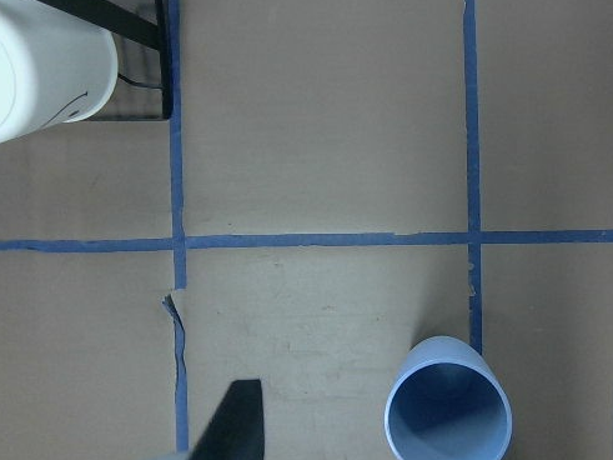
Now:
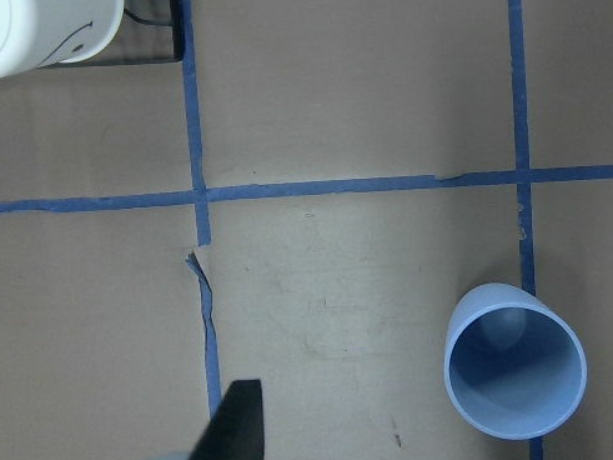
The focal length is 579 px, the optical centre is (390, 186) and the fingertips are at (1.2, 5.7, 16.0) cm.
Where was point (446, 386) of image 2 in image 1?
[385, 431]
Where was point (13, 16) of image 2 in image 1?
[17, 90]
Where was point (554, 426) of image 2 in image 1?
out of view
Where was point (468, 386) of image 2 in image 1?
[411, 432]
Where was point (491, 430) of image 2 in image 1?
out of view
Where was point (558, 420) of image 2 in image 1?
out of view
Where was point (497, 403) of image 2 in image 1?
[435, 449]
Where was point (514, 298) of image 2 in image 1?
[454, 352]
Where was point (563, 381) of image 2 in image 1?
[493, 432]
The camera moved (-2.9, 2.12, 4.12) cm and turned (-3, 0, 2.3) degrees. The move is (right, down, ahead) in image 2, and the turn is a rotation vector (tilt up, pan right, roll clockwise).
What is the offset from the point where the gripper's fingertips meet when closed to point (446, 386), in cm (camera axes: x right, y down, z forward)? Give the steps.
Match in image 1: (385, 431)
Lens distortion: small
Corrected for the turn = (385, 431) rotated by (3, 0, -2.3) degrees = (394, 396)
Parallax in x = 394 − 446 = -52 px
Pixels from centre = 394 − 390 = 4 px
Depth = (focal length × move right − pixels from centre × move ahead) ÷ parallax = (579 × (-2.9) − 4 × 4.12) ÷ (-52) = (-1679.1 − 16.48) ÷ (-52) = -1695.58 ÷ (-52) = 32.6 cm
Right of the camera = (x − centre x) × depth ÷ focal length = (446 − 390) × 32.6 ÷ 579 = 3.2 cm
Down from the camera = (y − centre y) × depth ÷ focal length = (386 − 186) × 32.6 ÷ 579 = 11.3 cm
Offset = (right, down, depth) − fingertips = (3.2, 11.3, 32.6) − (1.2, 5.7, 16.0) = (2.0, 5.6, 16.6) cm
Would the fingertips close on that exact spot? no
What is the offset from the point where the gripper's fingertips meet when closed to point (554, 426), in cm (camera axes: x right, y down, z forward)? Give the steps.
Match in image 1: out of view, so can't triangulate
Depth ≈ 32.5 cm
Right of the camera = (x − centre x) × depth ÷ focal length = (554 − 390) × 32.5 ÷ 579 = 9.2 cm
Down from the camera = (y − centre y) × depth ÷ focal length = (426 − 186) × 32.5 ÷ 579 = 13.5 cm
Offset = (right, down, depth) − fingertips = (9.2, 13.5, 32.5) − (1.2, 5.7, 16.0) = (8.0, 7.8, 16.5) cm
Would the fingertips close on that exact spot? no
